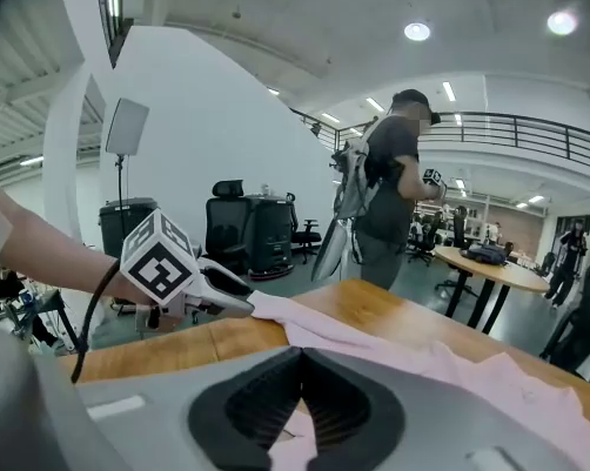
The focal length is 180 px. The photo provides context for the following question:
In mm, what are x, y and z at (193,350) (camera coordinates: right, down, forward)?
(-187, 201, 254)

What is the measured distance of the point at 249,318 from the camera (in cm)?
35.9

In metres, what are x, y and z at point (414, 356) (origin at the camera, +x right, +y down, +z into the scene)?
(0.206, 0.203, 0.224)

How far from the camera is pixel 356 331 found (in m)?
0.305

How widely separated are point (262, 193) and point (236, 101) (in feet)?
5.011

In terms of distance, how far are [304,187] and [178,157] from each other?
7.281 ft

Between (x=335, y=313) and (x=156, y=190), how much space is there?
2477mm

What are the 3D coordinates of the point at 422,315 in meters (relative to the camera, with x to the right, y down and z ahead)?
(0.332, 0.199, 0.365)

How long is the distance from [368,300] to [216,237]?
1583mm

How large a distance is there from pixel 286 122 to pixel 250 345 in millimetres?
3501

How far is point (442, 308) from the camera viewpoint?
1.613 m

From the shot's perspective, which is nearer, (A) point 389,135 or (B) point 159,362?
(B) point 159,362

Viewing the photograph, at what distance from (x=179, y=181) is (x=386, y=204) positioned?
236.4cm

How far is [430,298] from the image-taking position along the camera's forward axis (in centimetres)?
186.2

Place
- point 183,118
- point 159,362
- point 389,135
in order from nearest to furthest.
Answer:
point 159,362 < point 389,135 < point 183,118

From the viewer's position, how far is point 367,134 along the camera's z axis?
78.2 cm

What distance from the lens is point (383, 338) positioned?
0.972 ft

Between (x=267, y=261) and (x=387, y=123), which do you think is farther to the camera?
(x=267, y=261)

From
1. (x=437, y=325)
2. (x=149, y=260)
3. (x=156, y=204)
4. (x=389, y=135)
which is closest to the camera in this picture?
(x=149, y=260)

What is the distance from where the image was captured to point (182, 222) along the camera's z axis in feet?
7.055

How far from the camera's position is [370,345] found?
26.2 centimetres

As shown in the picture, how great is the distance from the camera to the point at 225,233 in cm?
167.9

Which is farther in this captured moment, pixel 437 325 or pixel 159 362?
pixel 437 325
